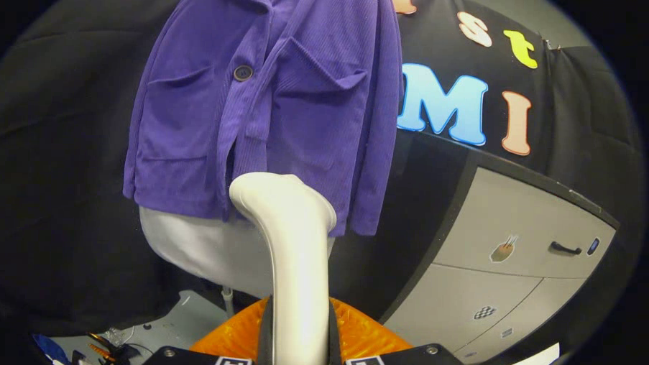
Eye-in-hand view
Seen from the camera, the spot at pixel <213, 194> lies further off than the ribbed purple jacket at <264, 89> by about 0.042 m.
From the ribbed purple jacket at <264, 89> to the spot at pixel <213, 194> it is 0.150 m.
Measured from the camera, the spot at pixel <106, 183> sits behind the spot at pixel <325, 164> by 0.322 m.
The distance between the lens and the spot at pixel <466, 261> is 0.269 m.
